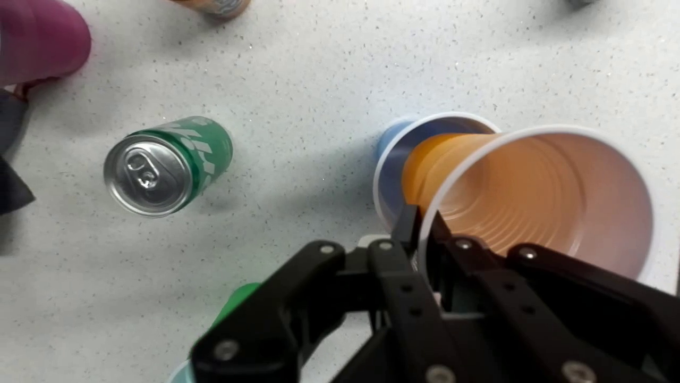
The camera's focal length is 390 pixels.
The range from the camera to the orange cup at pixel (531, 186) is 21 cm.
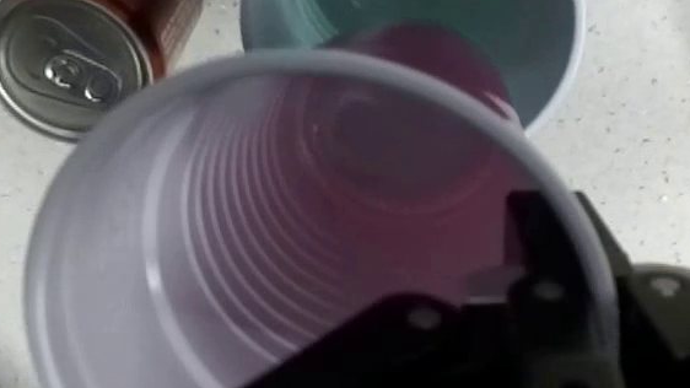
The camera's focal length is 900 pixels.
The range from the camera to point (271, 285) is 21 cm.
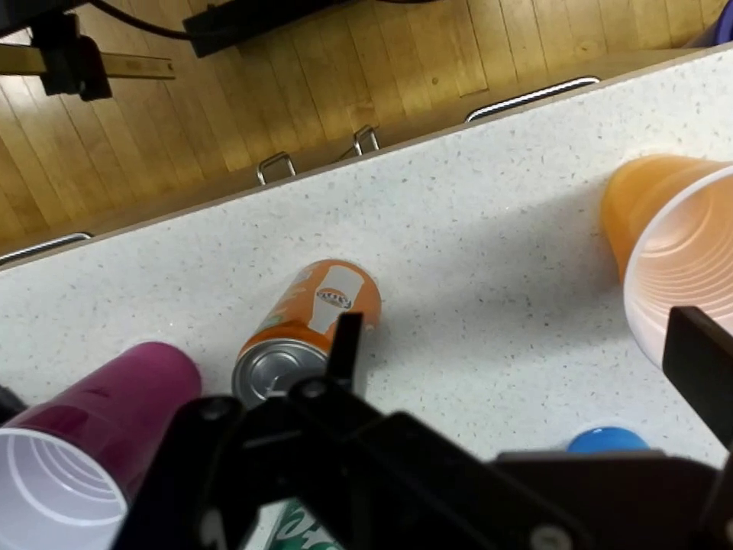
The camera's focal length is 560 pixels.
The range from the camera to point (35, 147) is 148 cm.
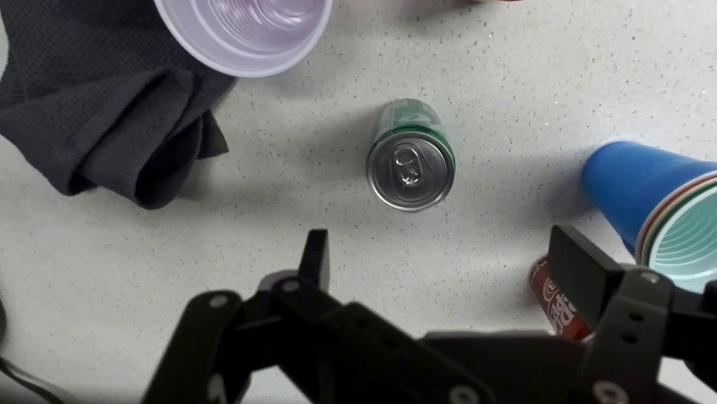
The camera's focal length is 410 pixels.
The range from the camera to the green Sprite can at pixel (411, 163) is 25 cm.
